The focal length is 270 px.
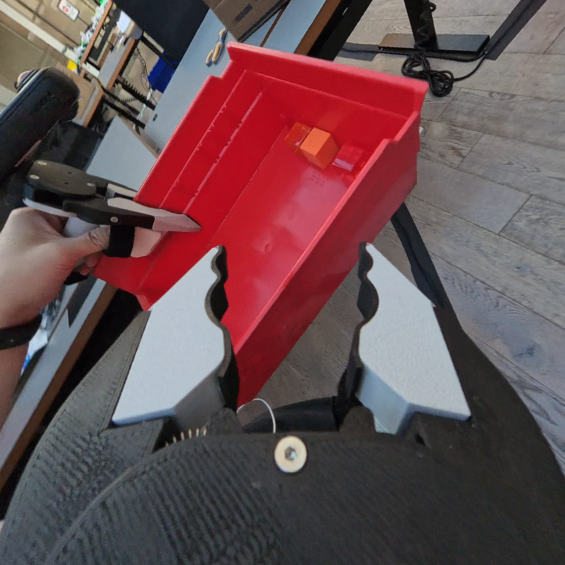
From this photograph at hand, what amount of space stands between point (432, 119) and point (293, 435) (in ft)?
4.843

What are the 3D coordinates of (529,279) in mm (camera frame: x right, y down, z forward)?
(791, -15, 817)

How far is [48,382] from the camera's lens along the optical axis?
0.780 meters

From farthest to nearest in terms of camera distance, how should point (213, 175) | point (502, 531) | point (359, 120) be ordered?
point (213, 175), point (359, 120), point (502, 531)

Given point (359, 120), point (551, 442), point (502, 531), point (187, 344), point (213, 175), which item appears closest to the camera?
point (502, 531)

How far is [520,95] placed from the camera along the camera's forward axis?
3.032 feet

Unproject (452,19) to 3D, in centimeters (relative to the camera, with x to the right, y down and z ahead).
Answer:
(81.4, -126.1, 116.1)

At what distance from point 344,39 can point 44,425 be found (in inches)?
56.54

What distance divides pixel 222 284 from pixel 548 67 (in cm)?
149.7

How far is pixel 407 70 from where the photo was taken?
1.232 metres

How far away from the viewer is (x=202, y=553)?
43 millimetres

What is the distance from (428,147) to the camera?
3.646 ft

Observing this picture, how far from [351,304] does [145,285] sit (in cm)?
97.9

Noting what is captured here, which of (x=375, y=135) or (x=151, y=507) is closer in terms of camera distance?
(x=151, y=507)

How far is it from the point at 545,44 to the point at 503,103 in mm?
245

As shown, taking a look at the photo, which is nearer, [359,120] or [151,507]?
[151,507]

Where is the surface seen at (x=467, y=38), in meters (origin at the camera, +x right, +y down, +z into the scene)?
(0.809, -1.068, 1.062)

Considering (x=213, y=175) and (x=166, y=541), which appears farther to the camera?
(x=213, y=175)

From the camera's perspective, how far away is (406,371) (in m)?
0.070

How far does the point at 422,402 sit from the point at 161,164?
312 millimetres

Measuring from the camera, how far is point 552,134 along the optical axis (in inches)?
33.21

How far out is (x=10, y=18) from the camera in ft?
16.172

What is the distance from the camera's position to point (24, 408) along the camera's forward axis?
85.6 centimetres
